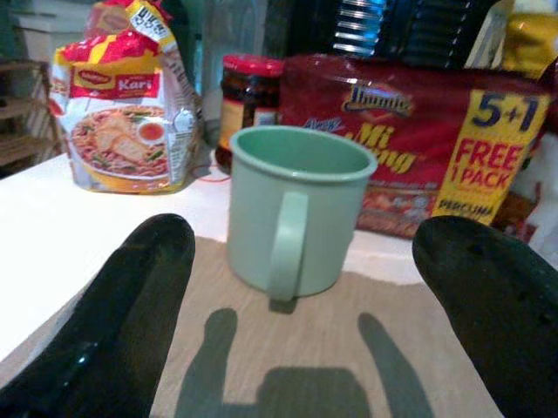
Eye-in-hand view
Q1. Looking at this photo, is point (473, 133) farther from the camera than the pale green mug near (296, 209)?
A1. Yes.

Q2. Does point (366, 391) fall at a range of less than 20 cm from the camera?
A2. Yes.

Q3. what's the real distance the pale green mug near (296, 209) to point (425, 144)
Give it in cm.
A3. 13.1

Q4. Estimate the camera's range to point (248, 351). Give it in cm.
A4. 16.9

